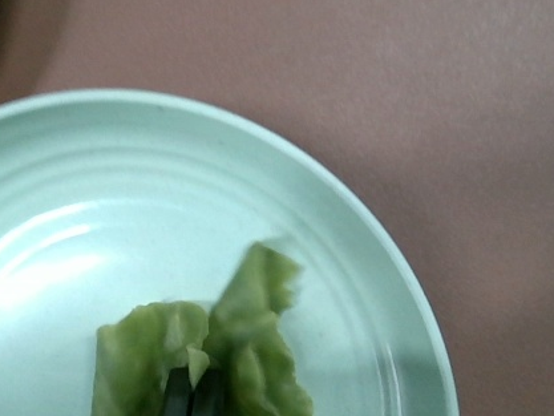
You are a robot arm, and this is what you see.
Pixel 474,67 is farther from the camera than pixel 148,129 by 2.5 centimeters.
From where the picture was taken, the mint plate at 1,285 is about 15.9 centimeters away.
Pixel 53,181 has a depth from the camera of 15.2 centimeters.
